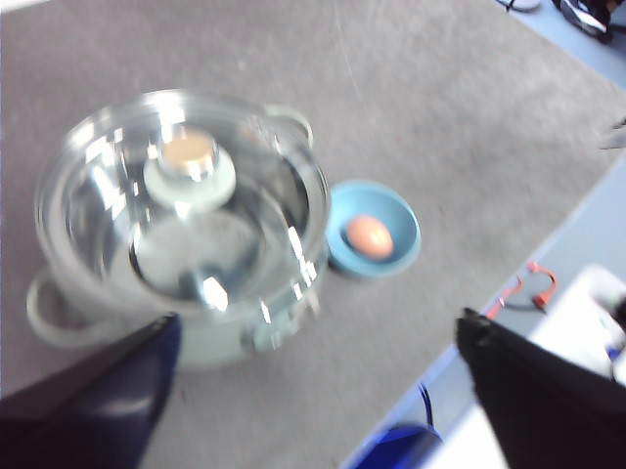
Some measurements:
Carrying the egg at (368, 234) to the lid at (183, 200) means a horizontal move to the left in the frame.
Pushing the lid at (183, 200) to the egg at (368, 234) moves it, in depth from the camera, farther
